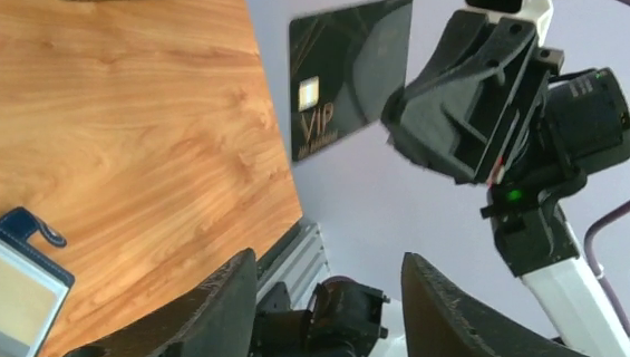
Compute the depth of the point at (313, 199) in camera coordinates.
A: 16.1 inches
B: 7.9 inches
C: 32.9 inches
C: 32.9 inches

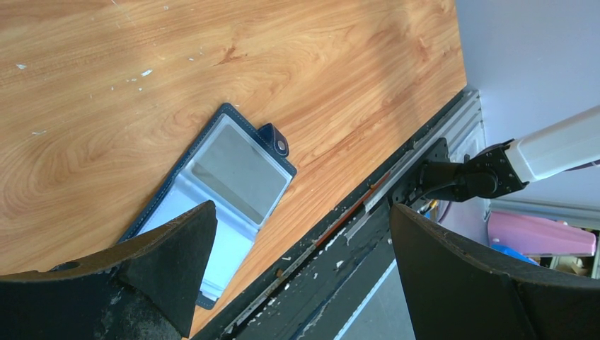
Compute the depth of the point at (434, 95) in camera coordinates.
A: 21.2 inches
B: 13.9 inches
A: 21.2 inches

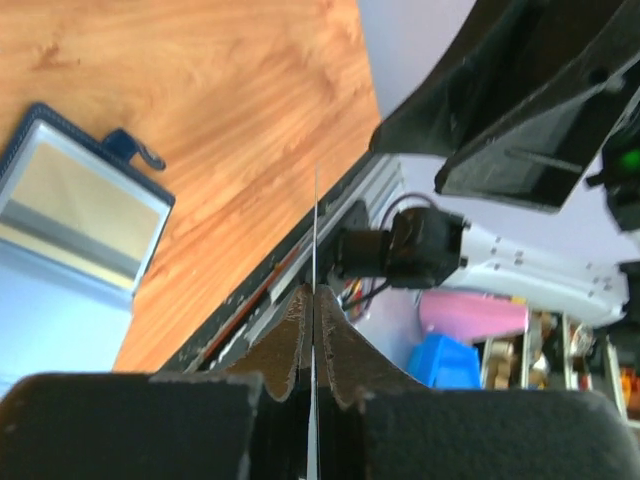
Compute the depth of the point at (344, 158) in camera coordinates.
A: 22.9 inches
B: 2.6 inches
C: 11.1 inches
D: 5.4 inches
A: 22.9 inches

